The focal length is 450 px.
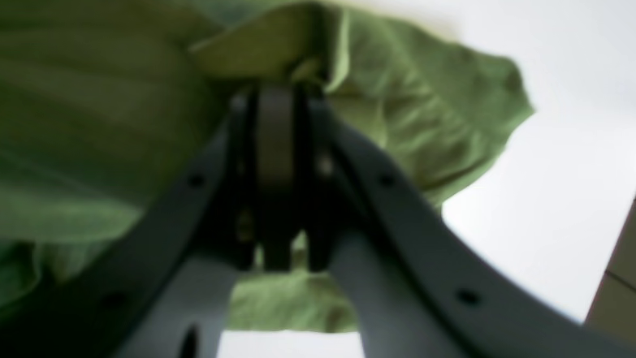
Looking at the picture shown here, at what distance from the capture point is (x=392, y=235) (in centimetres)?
7.2

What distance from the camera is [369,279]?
0.08 metres

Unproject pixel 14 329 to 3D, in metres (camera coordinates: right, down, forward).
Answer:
(-0.036, 0.018, 0.052)

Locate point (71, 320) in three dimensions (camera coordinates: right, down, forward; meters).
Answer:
(-0.030, 0.017, 0.054)

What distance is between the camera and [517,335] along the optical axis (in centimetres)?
5.5

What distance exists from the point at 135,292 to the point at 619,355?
0.06m

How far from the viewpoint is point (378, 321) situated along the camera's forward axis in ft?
0.27

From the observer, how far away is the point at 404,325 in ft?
0.23

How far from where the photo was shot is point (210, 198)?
7.9 centimetres

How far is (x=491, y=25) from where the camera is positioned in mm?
219

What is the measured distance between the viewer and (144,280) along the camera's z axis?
6.1cm

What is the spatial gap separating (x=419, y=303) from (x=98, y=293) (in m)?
0.04

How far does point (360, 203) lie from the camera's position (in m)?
0.08

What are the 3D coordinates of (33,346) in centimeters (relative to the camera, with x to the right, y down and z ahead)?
(-3.2, 1.9, 5.0)
